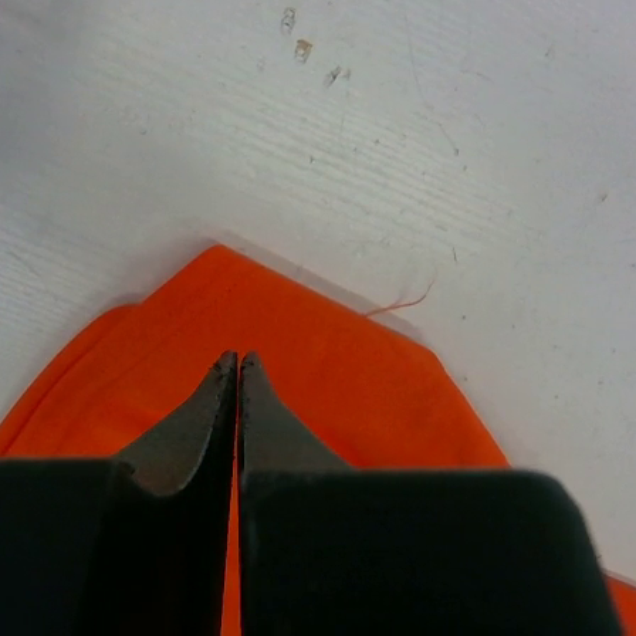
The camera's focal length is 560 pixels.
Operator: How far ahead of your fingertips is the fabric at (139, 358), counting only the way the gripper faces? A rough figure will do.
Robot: 0.04 metres
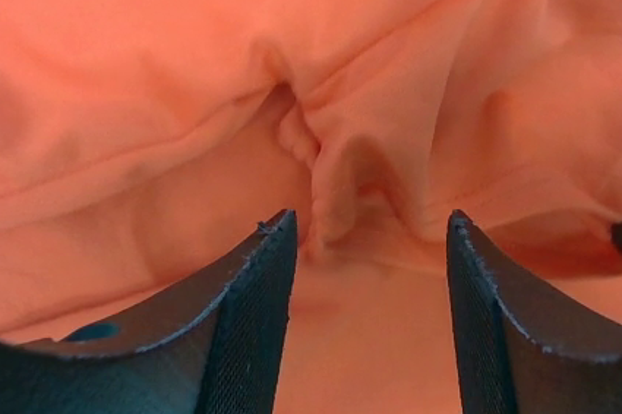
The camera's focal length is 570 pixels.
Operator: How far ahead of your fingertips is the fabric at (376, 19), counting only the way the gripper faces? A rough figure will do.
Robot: 0.07 metres
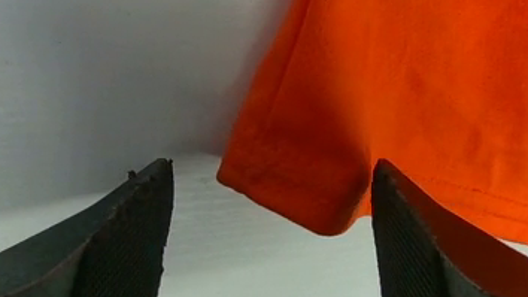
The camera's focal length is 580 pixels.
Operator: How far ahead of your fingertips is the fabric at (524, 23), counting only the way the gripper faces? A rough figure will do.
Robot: 0.04 metres
